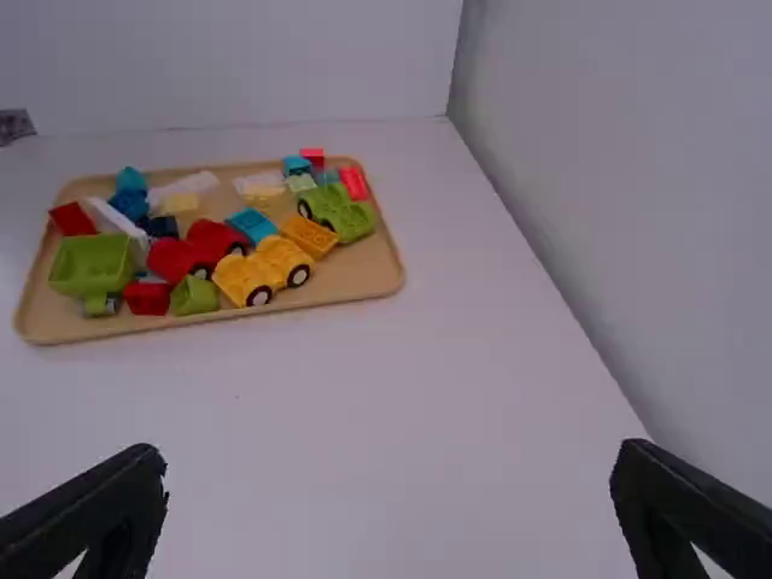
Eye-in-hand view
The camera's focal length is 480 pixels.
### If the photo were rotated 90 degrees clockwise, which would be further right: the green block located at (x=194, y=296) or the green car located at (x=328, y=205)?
The green car.

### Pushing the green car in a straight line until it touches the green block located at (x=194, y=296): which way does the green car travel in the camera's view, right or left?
Left.

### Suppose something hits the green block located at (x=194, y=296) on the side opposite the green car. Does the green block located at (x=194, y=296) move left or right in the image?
Right.

